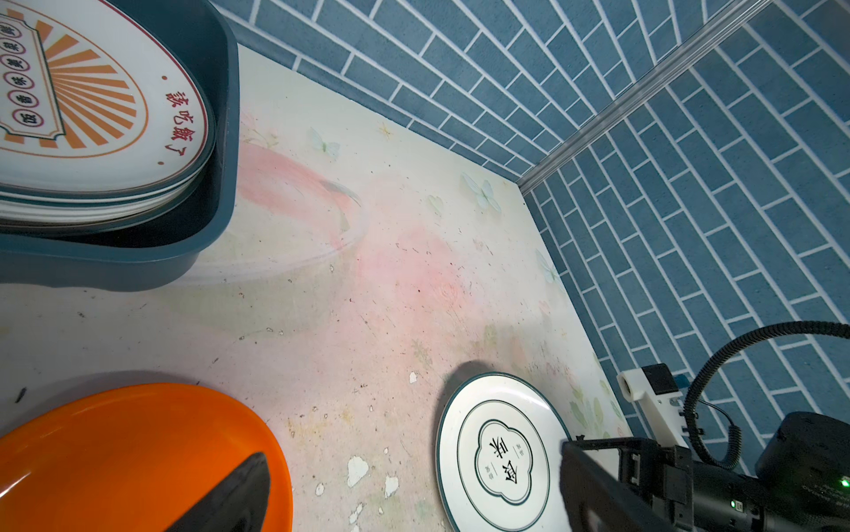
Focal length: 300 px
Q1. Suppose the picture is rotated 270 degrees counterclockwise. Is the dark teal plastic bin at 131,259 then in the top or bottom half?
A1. top

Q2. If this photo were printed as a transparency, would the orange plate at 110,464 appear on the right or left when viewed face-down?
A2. right

